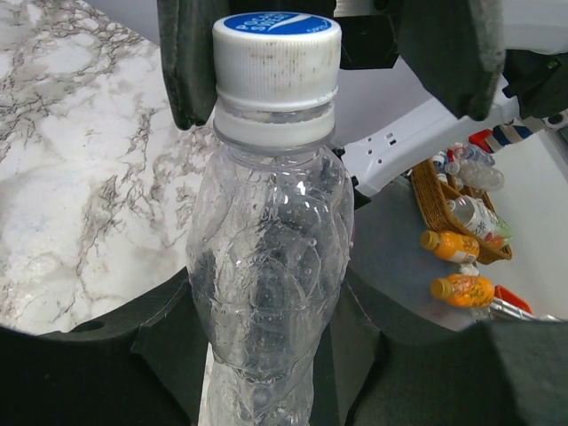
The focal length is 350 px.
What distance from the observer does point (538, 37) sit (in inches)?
11.30

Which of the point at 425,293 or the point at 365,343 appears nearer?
the point at 365,343

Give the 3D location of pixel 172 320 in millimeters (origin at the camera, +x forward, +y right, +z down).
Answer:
(87, -29, 26)

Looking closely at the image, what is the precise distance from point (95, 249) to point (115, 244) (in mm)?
22

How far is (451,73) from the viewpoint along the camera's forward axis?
7.6 centimetres

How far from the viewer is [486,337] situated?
3.7 cm

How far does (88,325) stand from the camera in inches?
3.00

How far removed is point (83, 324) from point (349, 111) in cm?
73.3

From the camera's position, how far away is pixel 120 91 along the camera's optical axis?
50.1 centimetres

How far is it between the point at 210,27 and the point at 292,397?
12.0cm

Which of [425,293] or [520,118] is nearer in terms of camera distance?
[520,118]

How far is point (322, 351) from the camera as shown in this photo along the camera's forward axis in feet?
1.53

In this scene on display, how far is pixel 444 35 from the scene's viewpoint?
0.08 m

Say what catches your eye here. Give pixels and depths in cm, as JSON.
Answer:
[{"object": "white cap", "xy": [277, 53], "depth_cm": 6.9}]

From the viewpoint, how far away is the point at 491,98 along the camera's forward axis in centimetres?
6.7

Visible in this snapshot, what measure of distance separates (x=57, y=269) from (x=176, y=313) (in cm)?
32.2

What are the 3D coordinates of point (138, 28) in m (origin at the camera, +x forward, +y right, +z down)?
(0.609, -0.262, -0.333)

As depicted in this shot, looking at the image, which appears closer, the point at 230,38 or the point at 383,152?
the point at 230,38
